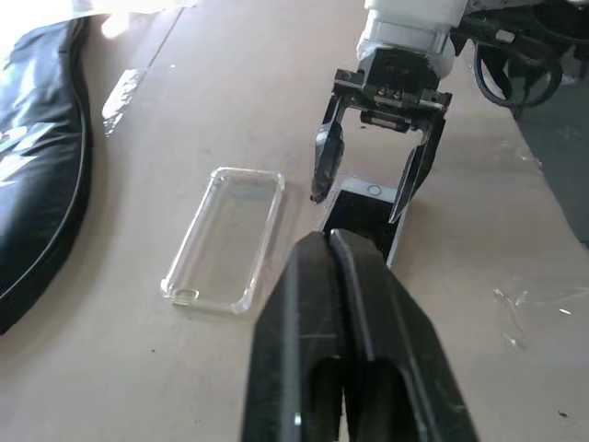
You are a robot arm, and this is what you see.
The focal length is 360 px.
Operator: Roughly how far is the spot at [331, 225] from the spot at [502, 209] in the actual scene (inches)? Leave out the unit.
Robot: 5.1
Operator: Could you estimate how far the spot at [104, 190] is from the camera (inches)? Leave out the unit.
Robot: 12.7
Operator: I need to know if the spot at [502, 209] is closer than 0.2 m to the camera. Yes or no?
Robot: no
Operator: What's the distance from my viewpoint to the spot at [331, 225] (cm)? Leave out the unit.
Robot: 27.5
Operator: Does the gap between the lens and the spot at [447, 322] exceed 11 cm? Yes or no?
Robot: yes
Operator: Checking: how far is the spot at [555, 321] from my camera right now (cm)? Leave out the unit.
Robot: 21.8
